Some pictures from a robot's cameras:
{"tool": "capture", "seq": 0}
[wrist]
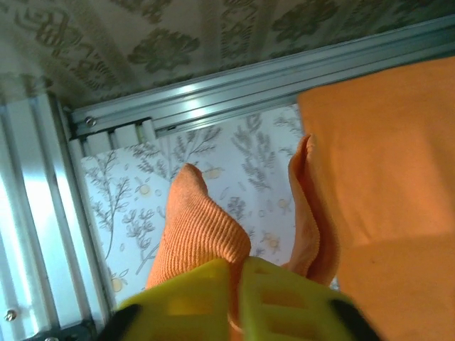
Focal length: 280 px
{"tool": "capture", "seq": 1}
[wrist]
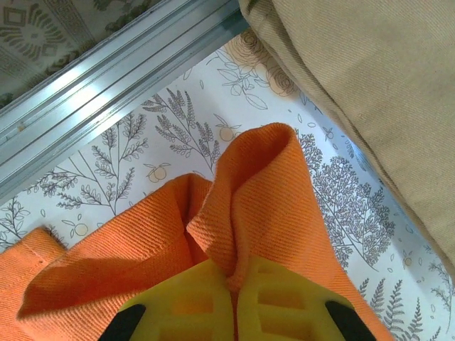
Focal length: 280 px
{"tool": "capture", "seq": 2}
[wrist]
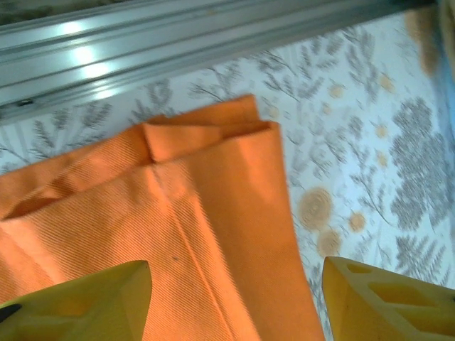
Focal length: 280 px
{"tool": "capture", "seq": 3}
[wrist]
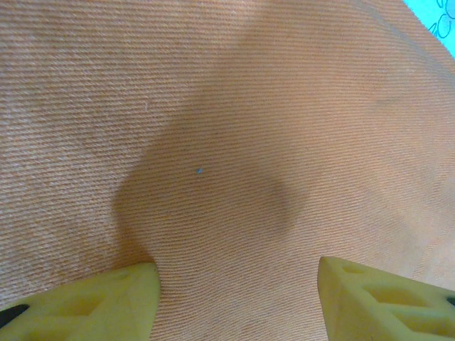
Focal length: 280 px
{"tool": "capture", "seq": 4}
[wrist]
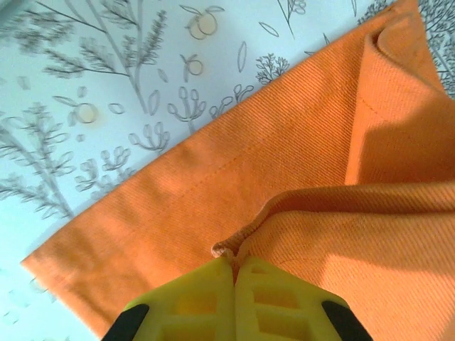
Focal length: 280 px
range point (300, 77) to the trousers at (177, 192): 8.3cm
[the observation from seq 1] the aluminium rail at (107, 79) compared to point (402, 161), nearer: Point (402, 161)
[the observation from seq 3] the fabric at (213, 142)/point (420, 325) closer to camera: Point (420, 325)
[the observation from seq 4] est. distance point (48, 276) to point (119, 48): 11.6cm
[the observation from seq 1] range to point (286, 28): 16.6cm
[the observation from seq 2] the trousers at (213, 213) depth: 18.3cm
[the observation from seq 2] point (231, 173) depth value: 19.1cm
